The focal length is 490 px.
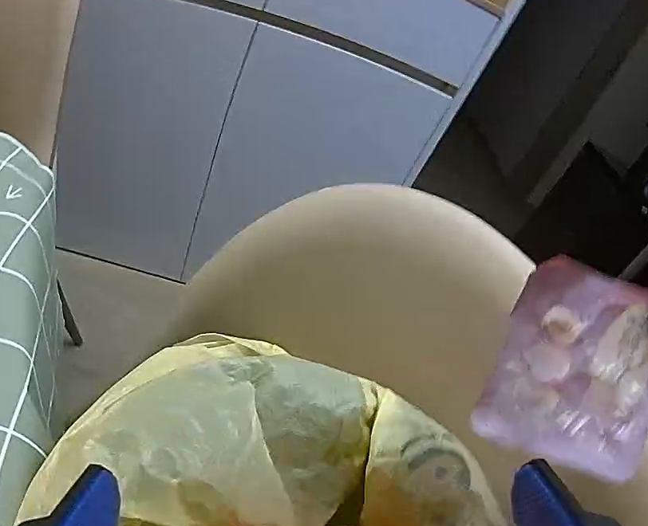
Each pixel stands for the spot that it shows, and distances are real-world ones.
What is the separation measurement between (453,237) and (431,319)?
48 mm

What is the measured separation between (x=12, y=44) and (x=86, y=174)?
20.63 inches

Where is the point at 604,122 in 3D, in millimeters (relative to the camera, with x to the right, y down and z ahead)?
(1537, -833, 2326)

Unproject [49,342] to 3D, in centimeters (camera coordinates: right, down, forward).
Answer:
(-17.6, 4.6, 27.6)

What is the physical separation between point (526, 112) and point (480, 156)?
40.0 centimetres

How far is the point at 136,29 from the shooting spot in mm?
860

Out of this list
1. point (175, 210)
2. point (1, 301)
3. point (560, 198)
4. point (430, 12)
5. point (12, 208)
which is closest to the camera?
point (1, 301)

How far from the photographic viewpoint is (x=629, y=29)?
6.576 feet

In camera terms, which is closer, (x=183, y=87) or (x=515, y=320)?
(x=515, y=320)

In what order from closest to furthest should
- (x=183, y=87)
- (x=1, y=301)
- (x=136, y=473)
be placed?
1. (x=136, y=473)
2. (x=1, y=301)
3. (x=183, y=87)

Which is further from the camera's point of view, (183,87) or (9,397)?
(183,87)

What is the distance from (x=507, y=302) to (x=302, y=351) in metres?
0.128

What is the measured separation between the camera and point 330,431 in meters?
0.232

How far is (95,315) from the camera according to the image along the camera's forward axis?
3.828ft

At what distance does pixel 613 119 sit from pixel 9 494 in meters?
2.907

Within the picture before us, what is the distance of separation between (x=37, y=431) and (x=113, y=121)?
3.076 feet

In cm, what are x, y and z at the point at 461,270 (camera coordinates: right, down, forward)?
(7.6, 0.3, 26.6)

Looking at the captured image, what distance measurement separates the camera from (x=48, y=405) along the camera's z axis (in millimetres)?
233

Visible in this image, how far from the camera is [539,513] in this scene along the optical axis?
0.298 feet

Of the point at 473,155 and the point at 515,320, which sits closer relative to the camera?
the point at 515,320

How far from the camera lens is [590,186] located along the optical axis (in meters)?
1.592

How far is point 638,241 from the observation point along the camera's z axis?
5.139ft

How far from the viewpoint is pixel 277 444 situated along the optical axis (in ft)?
0.703
